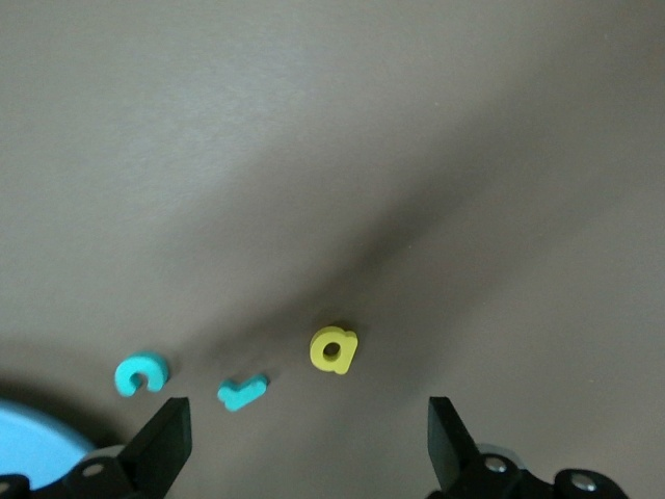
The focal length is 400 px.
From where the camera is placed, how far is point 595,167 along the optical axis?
23.4 centimetres

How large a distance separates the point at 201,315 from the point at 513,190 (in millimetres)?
189

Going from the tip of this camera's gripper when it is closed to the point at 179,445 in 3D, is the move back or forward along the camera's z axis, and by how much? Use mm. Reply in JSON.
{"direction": "back", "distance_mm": 24}

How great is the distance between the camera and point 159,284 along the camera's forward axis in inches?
8.41

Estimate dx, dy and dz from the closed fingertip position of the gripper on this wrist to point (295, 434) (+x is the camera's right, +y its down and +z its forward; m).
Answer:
(-0.014, 0.048, 0.081)

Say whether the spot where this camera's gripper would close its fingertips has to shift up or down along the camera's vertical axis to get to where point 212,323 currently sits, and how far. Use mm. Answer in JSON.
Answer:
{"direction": "up", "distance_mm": 24}

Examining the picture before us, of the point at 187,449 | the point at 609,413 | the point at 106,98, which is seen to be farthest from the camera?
the point at 609,413

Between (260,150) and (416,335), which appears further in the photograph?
(416,335)

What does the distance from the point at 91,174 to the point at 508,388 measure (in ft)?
0.89

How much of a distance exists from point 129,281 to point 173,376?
0.195 ft

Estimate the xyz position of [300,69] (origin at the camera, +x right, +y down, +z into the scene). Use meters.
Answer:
(-0.017, -0.092, 0.200)

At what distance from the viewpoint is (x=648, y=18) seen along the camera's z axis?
0.22m

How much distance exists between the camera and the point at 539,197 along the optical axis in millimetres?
233

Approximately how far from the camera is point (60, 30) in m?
0.18

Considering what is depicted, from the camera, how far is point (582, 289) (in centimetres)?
25.0

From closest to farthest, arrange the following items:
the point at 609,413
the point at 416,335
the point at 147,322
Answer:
the point at 147,322
the point at 416,335
the point at 609,413

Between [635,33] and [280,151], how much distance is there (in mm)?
204

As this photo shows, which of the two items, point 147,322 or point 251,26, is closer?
point 251,26

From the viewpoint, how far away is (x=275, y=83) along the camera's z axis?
0.20m

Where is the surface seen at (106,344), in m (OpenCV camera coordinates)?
(-0.124, 0.049, 0.217)

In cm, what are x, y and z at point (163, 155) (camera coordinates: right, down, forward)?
(-8.6, -4.9, 20.0)

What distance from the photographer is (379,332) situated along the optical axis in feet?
0.78

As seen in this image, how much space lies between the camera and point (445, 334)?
0.800 ft

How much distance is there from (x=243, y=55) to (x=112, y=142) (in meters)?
0.08

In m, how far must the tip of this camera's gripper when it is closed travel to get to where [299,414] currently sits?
0.09

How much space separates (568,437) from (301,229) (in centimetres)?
23.4

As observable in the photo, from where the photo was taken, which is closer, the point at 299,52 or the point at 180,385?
the point at 299,52
